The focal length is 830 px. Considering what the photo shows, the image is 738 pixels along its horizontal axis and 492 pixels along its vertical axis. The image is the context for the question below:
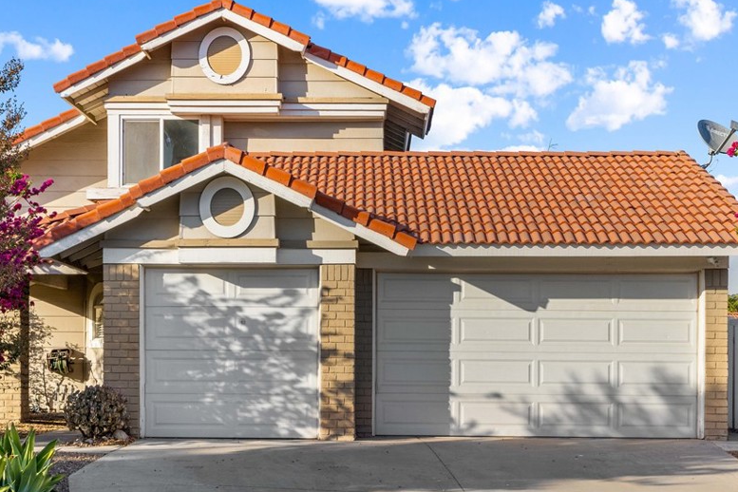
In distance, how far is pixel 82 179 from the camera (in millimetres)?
15562

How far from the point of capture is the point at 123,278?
11.1 metres

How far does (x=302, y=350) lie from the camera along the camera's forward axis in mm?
11294

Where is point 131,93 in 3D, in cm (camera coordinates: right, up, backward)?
(-432, 277, -1492)

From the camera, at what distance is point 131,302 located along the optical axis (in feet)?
36.5

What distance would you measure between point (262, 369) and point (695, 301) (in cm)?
620

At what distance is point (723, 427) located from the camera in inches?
467

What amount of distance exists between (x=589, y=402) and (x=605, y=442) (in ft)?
1.95

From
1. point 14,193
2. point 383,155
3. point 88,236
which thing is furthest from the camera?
point 383,155

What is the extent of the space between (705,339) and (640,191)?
250cm

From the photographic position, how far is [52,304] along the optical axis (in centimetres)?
1416

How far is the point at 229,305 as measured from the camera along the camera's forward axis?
11.3m

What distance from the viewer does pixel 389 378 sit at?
11.8 metres

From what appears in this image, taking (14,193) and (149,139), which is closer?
(14,193)

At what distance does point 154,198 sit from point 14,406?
483 cm

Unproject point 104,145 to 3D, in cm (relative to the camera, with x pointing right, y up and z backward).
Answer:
(-508, 193, -1578)

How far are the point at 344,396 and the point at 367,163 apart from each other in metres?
4.57

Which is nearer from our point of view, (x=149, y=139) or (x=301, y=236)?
(x=301, y=236)

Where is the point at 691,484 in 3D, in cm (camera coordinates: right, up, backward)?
(356, -264, -926)

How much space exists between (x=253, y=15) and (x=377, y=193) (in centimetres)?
425

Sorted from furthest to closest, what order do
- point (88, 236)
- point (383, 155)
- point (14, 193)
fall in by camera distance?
point (383, 155), point (88, 236), point (14, 193)

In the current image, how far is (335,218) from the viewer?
10755mm
